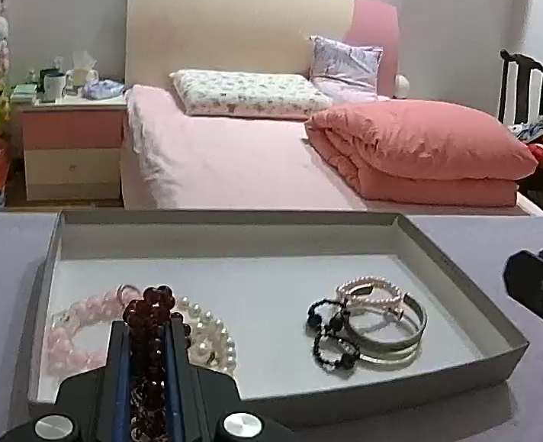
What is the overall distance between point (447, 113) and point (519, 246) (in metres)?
1.076

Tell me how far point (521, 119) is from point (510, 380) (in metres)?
2.689

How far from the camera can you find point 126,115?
1.851 metres

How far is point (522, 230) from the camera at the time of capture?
57.4cm

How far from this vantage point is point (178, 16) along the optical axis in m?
2.009

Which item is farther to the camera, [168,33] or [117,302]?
[168,33]

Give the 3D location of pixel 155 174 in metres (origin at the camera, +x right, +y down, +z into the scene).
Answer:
(-0.337, -0.137, 1.340)

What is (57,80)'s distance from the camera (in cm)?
180.4

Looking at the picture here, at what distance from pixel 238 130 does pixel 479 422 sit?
156.1 centimetres

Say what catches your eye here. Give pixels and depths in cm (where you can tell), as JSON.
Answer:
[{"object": "bed", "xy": [263, 157], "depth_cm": 152.3}, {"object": "nightstand", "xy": [72, 146], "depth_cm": 184.1}, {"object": "dark red bead bracelet", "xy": [149, 371]}, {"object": "grey tray", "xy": [477, 291], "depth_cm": 35.6}]

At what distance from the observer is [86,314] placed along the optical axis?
0.284 metres

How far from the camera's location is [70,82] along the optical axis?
187.8cm

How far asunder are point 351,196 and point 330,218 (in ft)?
3.141

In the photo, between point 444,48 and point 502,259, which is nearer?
point 502,259

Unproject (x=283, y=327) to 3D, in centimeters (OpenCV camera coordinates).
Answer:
(1.0, 7.4, 32.6)

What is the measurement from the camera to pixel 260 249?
41.3 cm

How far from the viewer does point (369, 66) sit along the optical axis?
233.6cm

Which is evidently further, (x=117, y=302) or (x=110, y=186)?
(x=110, y=186)
